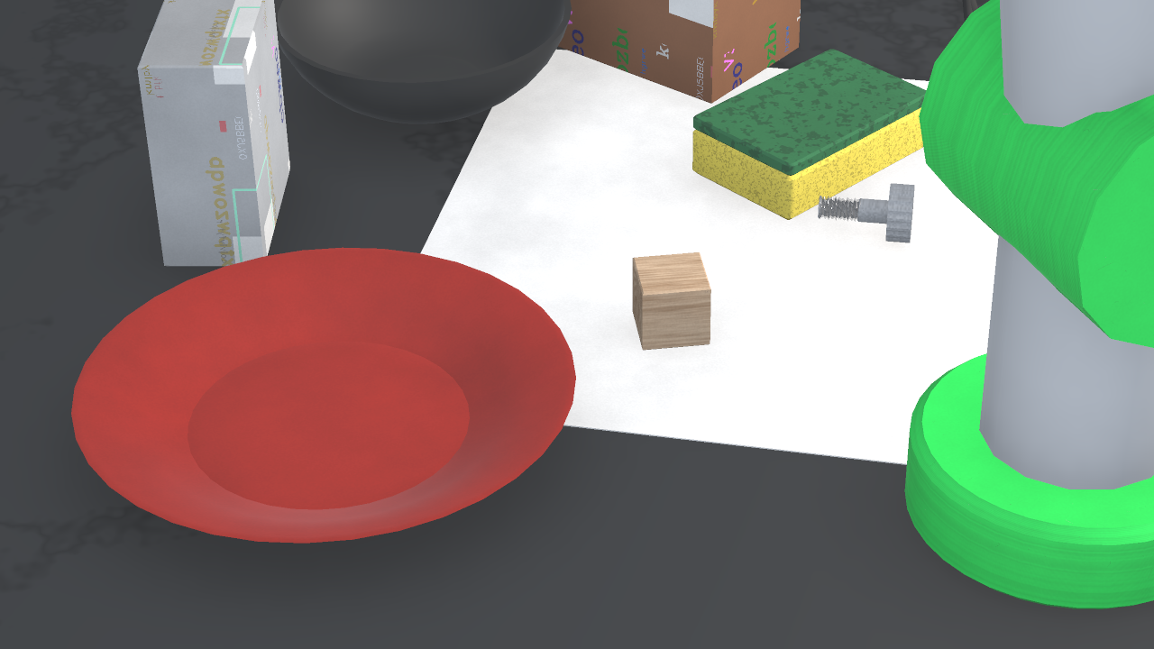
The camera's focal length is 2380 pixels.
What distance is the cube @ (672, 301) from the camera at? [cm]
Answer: About 91.3 cm
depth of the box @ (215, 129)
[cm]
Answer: About 94.2 cm
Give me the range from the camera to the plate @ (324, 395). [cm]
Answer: About 89.7 cm
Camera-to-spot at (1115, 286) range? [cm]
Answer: About 72.1 cm
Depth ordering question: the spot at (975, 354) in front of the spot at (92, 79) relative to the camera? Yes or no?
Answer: Yes
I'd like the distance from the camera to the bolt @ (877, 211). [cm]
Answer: About 97.9 cm
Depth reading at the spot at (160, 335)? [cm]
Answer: About 91.0 cm
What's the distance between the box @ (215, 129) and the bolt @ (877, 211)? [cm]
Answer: About 27.1 cm
